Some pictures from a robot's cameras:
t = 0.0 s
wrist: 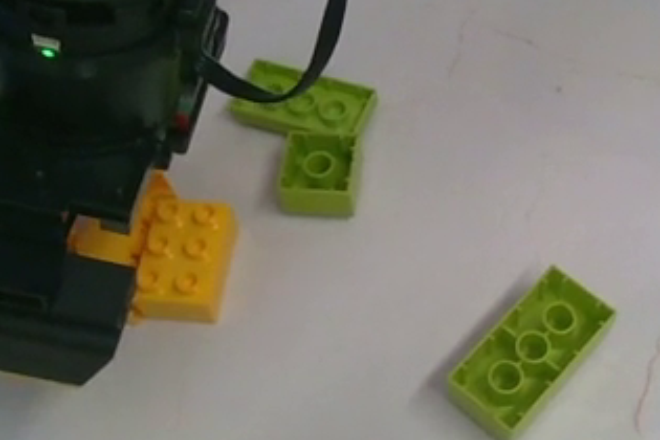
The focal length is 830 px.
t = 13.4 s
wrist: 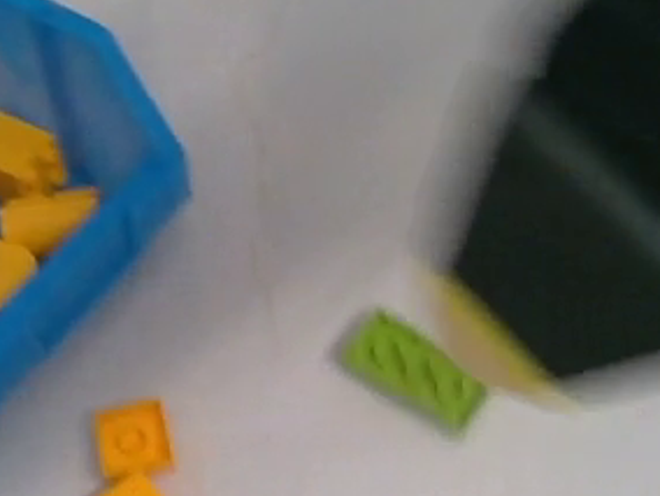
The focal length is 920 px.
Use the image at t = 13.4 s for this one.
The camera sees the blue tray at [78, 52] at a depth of 399 mm.
